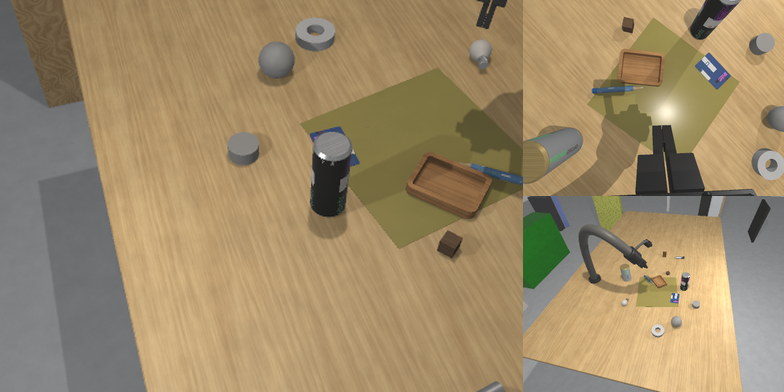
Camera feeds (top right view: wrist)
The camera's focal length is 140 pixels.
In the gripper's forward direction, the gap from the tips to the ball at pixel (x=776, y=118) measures 5.5 inches.
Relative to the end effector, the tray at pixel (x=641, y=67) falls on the left.
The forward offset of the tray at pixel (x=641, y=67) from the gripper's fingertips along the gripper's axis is 9.4 inches.
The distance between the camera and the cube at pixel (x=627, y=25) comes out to 12.8 inches.
